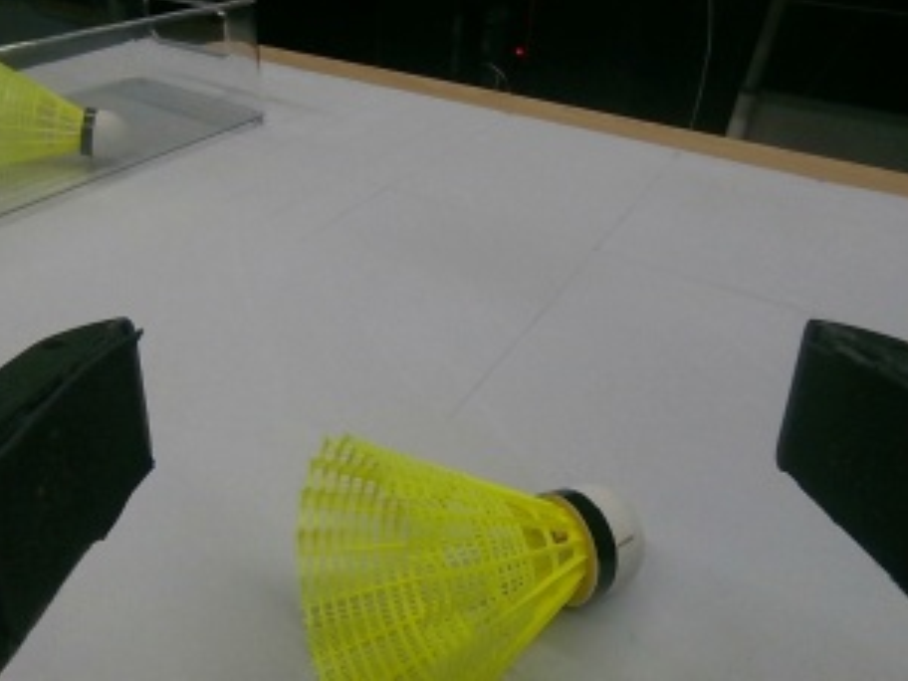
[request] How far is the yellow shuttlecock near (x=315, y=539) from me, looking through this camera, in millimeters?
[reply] 159
